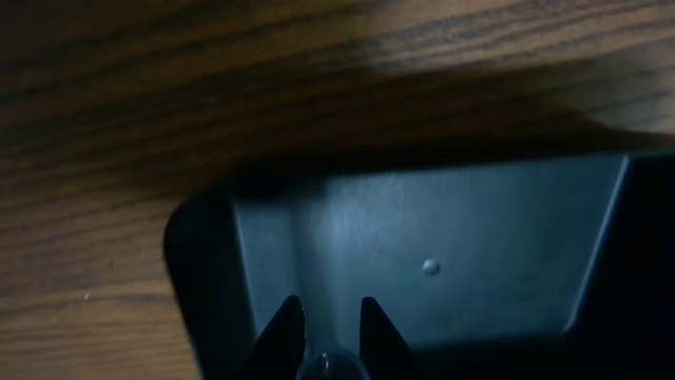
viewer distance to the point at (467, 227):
15 cm
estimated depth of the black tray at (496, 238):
15 cm
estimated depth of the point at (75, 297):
14 cm
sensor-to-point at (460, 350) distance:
18 cm
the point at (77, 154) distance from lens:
12 cm
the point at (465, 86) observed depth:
12 cm
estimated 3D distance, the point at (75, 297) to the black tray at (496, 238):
18 cm
